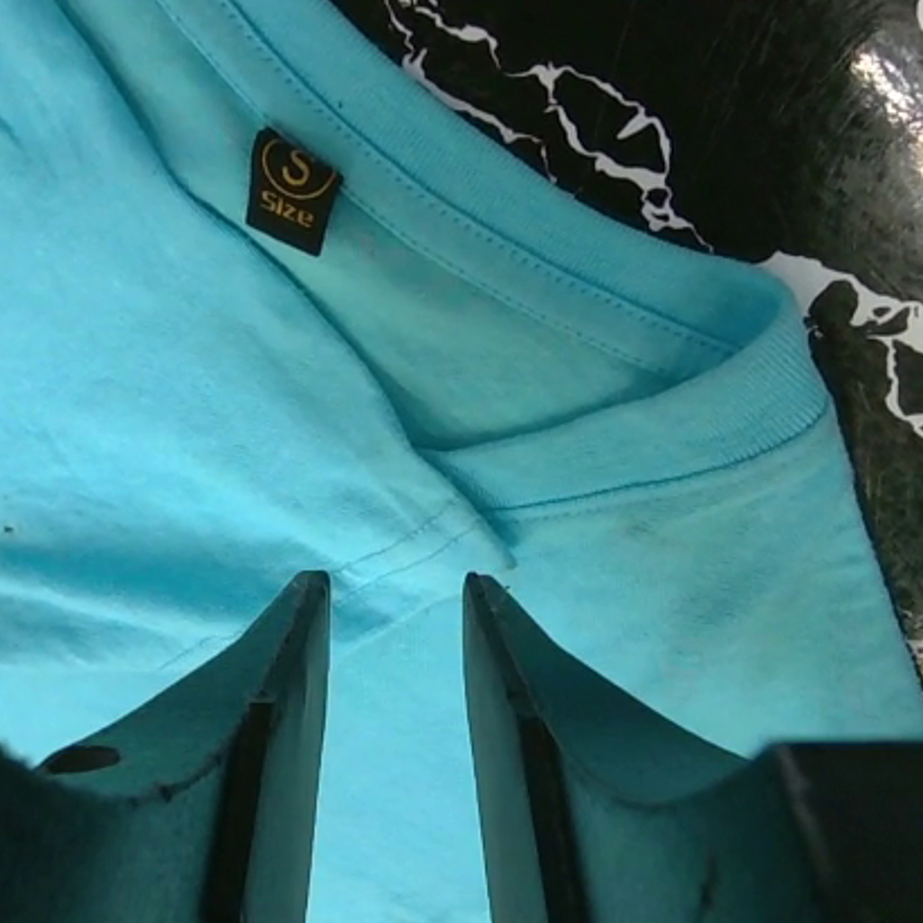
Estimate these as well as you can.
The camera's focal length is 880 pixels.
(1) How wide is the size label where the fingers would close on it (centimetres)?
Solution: Somewhere near 1.5 cm.
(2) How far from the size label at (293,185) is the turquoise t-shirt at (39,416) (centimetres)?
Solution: Estimated: 9.6 cm.
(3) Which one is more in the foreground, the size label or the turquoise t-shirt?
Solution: the size label
